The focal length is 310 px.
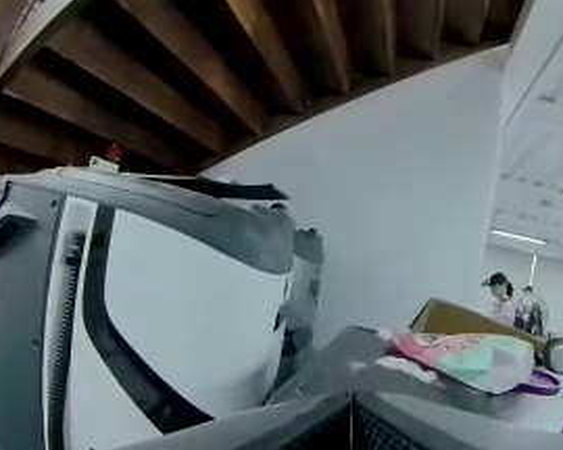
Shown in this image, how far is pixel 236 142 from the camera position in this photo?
1.87m

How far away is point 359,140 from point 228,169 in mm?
776

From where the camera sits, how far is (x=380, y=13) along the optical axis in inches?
45.58

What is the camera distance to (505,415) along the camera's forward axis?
316 millimetres

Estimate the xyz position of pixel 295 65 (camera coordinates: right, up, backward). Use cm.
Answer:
(4.8, 80.3, -150.4)

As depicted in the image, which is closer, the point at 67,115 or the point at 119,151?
the point at 67,115

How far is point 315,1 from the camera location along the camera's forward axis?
3.404 ft

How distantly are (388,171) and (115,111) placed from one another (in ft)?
4.51

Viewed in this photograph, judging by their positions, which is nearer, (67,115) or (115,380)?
(115,380)

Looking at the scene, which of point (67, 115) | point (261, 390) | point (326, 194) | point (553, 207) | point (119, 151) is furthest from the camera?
point (553, 207)

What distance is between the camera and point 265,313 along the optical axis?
0.60 meters

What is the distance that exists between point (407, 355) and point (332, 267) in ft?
3.32

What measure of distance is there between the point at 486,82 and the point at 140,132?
1912mm

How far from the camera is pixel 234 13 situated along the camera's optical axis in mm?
1020

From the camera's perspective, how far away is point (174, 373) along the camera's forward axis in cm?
48.2

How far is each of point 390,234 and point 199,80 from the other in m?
1.14

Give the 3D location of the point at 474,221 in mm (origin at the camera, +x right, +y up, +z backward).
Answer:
(983, 22, -1424)

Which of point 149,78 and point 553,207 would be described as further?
point 553,207

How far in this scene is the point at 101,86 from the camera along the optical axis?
1202mm

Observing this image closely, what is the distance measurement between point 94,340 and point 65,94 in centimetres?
116.5

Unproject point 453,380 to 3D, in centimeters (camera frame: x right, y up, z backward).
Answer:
(27.8, -26.2, -43.8)

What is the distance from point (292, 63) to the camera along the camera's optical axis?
1474mm

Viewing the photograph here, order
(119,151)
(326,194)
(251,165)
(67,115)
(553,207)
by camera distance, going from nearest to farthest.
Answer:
(67,115), (119,151), (326,194), (251,165), (553,207)
